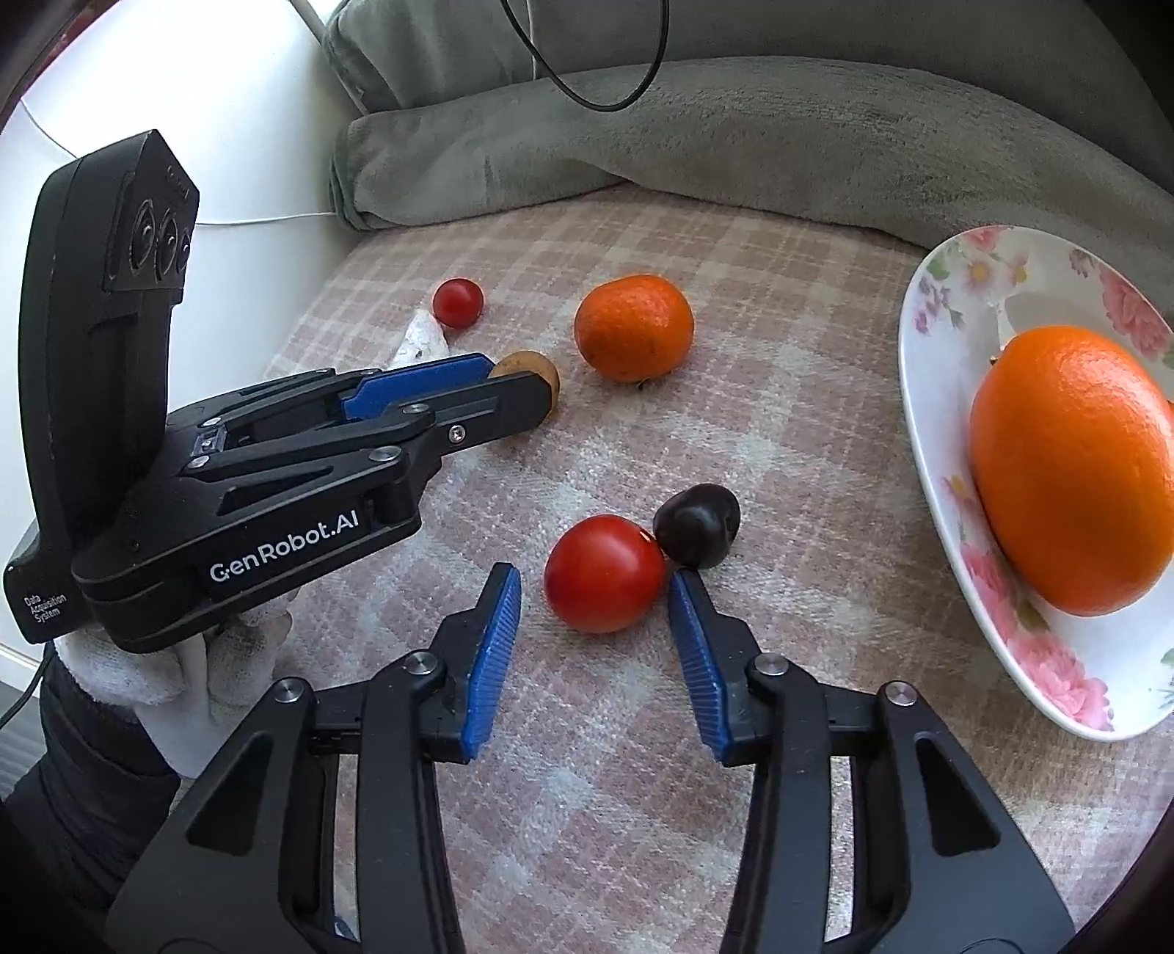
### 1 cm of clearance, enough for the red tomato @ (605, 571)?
Nope

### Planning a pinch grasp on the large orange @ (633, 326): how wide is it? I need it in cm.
Approximately 4.0 cm.

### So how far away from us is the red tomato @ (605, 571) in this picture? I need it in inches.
The depth is 4.3 in.

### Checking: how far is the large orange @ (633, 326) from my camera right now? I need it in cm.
Roughly 13.9 cm from the viewpoint.

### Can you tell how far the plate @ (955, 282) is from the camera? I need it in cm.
Approximately 10.5 cm.

